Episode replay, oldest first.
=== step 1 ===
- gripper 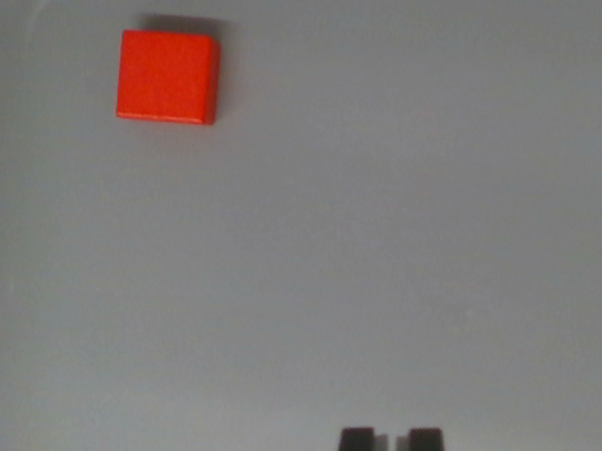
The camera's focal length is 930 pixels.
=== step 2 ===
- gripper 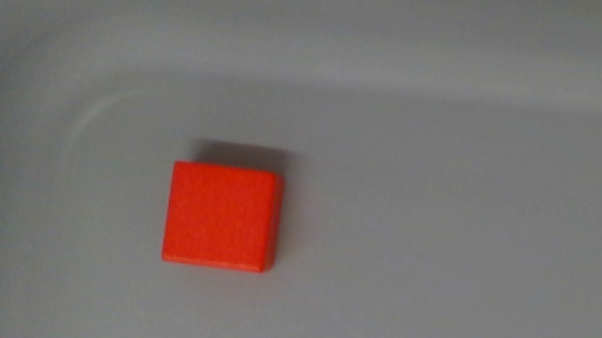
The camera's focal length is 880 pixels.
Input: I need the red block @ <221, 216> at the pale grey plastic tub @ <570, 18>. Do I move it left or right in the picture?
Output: right
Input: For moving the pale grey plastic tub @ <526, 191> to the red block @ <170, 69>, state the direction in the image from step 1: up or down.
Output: up
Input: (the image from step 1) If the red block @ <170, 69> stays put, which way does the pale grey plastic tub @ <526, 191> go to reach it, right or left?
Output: left
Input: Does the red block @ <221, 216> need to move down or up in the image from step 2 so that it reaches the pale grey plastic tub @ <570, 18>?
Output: up
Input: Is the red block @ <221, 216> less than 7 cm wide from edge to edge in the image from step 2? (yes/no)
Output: yes
